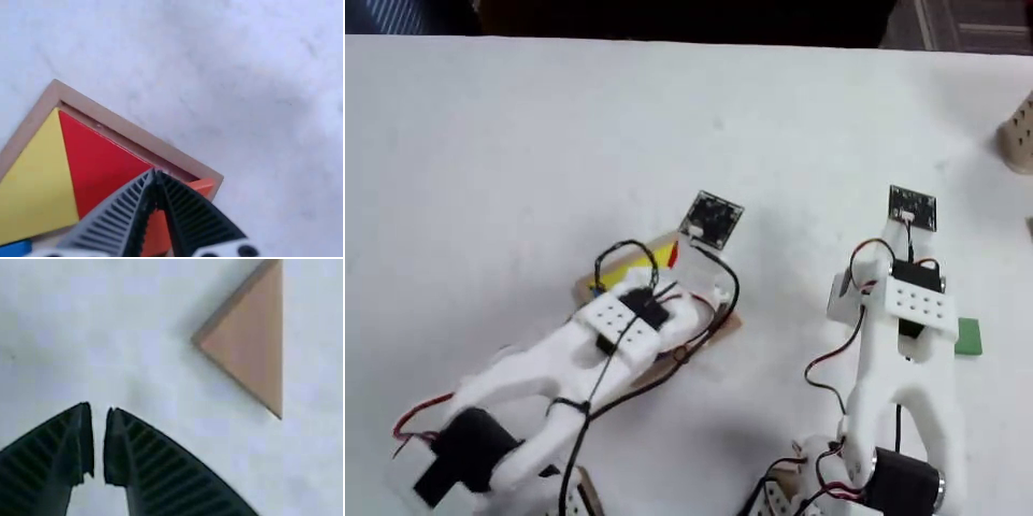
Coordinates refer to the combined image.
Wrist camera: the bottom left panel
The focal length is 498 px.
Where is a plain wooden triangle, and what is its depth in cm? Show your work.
Location: (250, 333)
Edges: (195, 333), (282, 333)
Span in pixels = 282 - 195 = 87 px
Physical span: about 2.4 cm
Distance = focal length * physical span / span in pixels = 498 * 2.4 / 87 = 13.7 cm
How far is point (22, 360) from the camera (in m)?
0.151
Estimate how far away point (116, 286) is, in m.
0.144
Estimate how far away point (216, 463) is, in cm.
15.6
